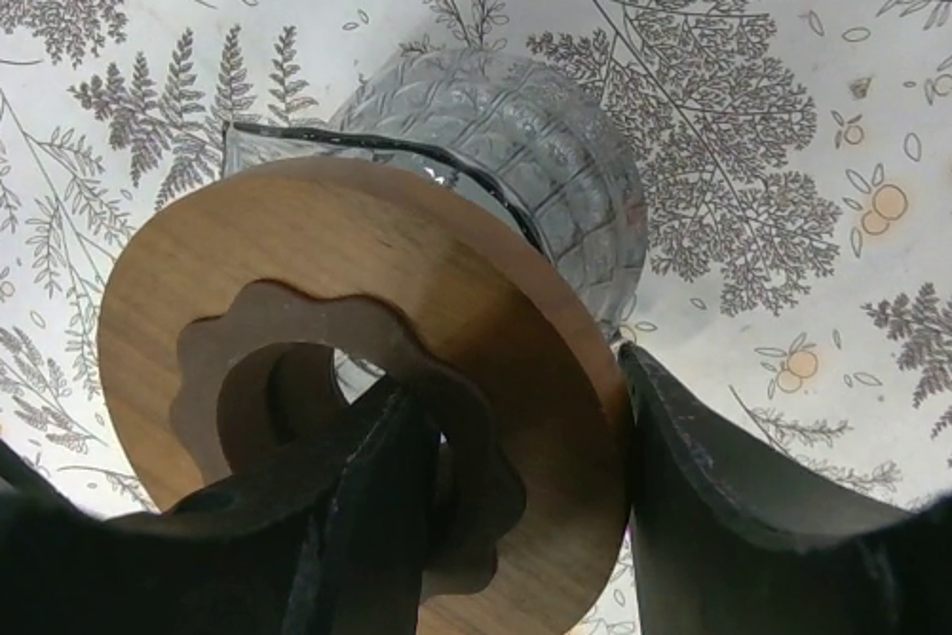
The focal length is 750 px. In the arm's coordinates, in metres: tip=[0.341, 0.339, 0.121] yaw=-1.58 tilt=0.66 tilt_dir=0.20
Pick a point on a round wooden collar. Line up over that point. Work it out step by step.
Round wooden collar: pixel (322, 227)
Where the gripper would land: (524, 365)
Offset right in the picture ~ -0.024 m
Offset up in the picture ~ 0.034 m
Picture right, in the arm's axes = (cos(yaw), sin(yaw)) = (cos(-1.58), sin(-1.58)) = (-0.009, -1.000)
Picture up, in the arm's axes = (-sin(yaw), cos(yaw)) = (1.000, -0.009)
Move = offset right * picture right + offset up * picture up = -0.024 * (-0.009, -1.000) + 0.034 * (1.000, -0.009) = (0.034, 0.024) m
New position = tip + move = (0.341, 0.339) + (0.034, 0.024) = (0.375, 0.363) m
Distance to move = sqrt(0.034**2 + 0.024**2) = 0.042 m
Lined up already (within 0.02 m)? 0.042 >= 0.02, so no
